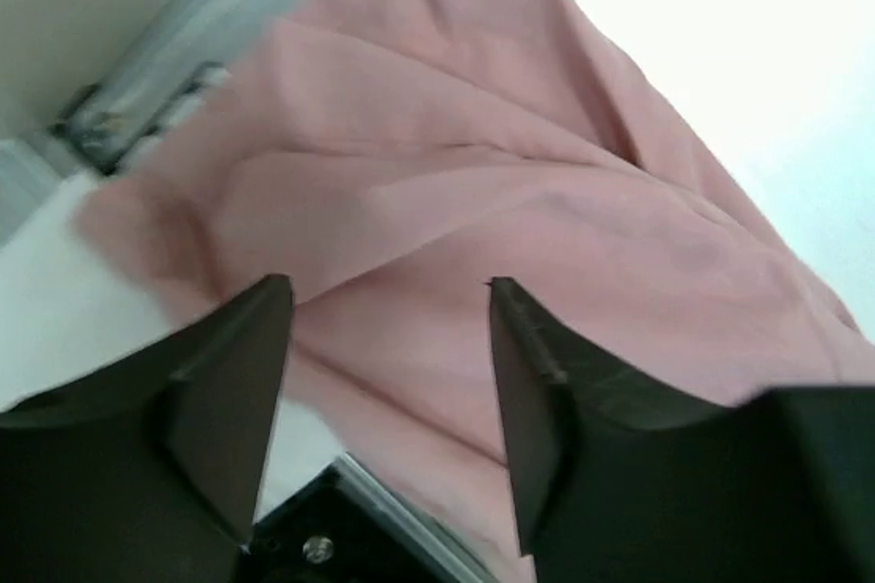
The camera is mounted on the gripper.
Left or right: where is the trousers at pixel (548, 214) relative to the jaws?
Right.

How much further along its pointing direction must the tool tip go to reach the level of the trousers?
Approximately 8.7 cm.

